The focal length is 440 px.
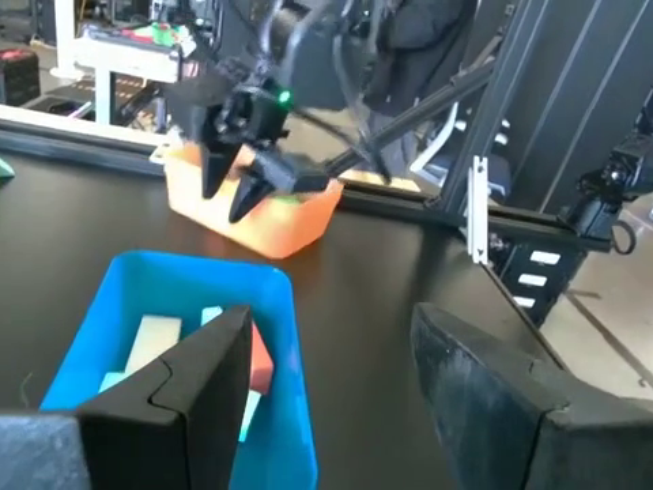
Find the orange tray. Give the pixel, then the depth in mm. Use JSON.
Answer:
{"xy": [256, 225], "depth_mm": 466}

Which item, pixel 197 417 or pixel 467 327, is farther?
pixel 467 327

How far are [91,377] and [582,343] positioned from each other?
7.866 feet

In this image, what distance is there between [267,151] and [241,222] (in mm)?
128

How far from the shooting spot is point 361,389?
1.106 feet

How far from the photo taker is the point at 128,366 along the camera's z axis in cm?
27.5

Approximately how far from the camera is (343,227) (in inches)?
23.11

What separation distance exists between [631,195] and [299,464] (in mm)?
683

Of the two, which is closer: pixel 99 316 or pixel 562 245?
pixel 99 316

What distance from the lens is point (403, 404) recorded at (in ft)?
1.100

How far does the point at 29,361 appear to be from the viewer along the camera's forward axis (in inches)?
11.14

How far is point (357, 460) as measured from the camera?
0.923 feet

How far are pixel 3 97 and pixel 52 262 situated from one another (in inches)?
129.62

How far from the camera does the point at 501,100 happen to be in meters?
0.598

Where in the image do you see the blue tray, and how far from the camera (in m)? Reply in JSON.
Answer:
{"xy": [180, 289], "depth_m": 0.319}

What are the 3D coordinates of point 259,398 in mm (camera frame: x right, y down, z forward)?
(-45, 102, 291)

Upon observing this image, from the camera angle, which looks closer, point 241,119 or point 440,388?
point 440,388

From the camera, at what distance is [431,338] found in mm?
94

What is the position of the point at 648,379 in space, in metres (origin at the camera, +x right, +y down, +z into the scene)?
(1.434, 0.600, 2.048)
